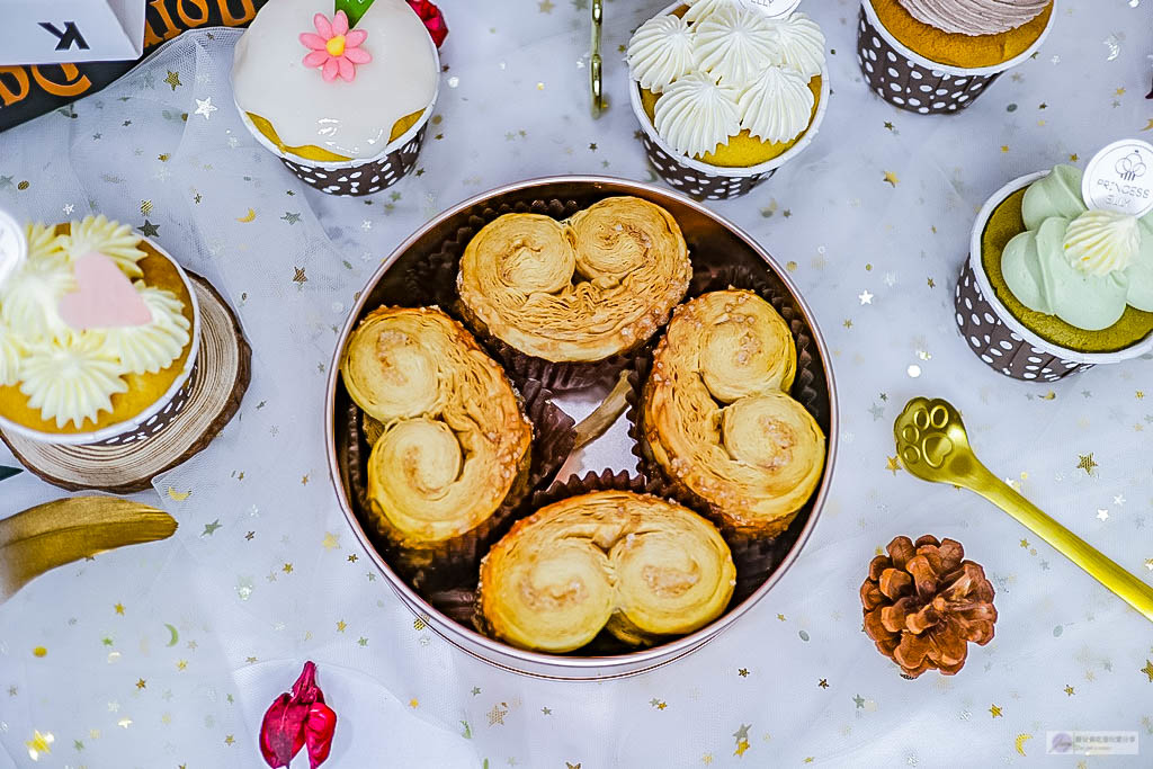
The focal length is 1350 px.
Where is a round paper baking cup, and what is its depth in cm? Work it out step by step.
Pixel: (357, 169)
Opposite edges: (291, 171), (422, 141)
Size in the image = sqrt((422 - 291)**2 + (171 - 141)**2) = 134 px
Physical size ~ 4.4 cm
Distance = focal length * physical size / size in the image = 1350 * 4.4 / 134 = 44.3 cm
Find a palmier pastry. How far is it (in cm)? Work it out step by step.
Pixel: (435, 431)
Opposite edges: (407, 309), (461, 551)
Size in the image = sqrt((461 - 407)**2 + (551 - 309)**2) = 248 px
Physical size ~ 7.2 cm
Distance = focal length * physical size / size in the image = 1350 * 7.2 / 248 = 39.2 cm
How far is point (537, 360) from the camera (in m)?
0.413
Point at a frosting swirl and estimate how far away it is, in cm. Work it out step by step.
Pixel: (72, 378)
Opposite edges: (19, 384), (123, 373)
Size in the image = sqrt((123 - 19)**2 + (384 - 373)**2) = 105 px
Physical size ~ 2.9 cm
Distance = focal length * physical size / size in the image = 1350 * 2.9 / 105 = 37.3 cm
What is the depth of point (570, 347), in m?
0.405
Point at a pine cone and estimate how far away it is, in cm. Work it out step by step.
Pixel: (927, 606)
Opposite edges: (897, 537), (956, 671)
Size in the image = sqrt((956 - 897)**2 + (671 - 537)**2) = 146 px
Physical size ~ 4.6 cm
Distance = focal length * physical size / size in the image = 1350 * 4.6 / 146 = 42.5 cm
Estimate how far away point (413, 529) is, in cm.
38.8
